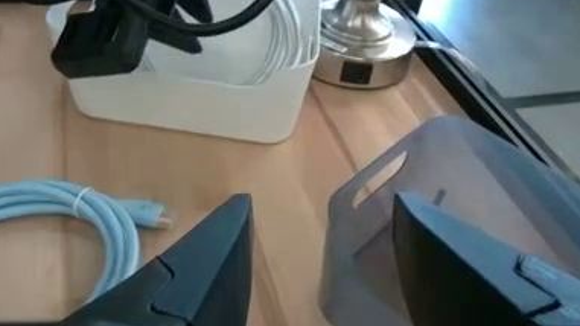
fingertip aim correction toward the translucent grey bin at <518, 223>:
right by 14.0 cm / down by 11.0 cm
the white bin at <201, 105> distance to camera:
36.9 cm
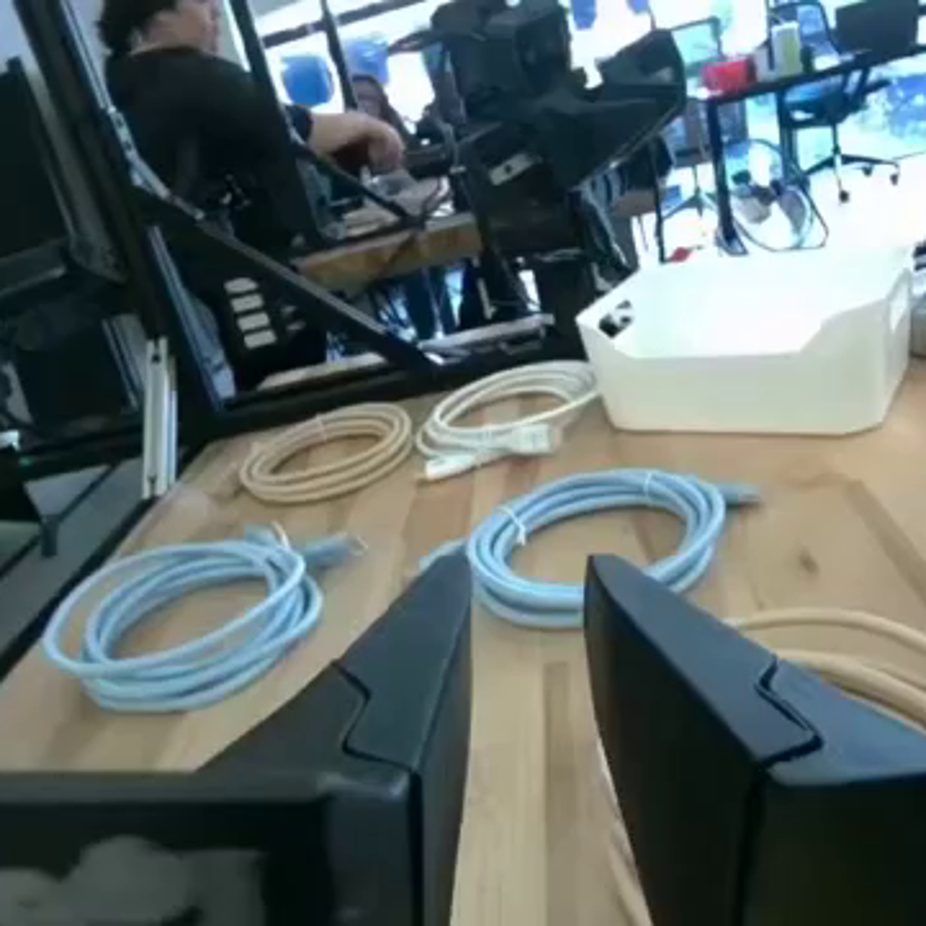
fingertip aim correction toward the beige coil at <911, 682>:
right by 15.3 cm / down by 12.9 cm
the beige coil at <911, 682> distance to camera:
30.7 cm
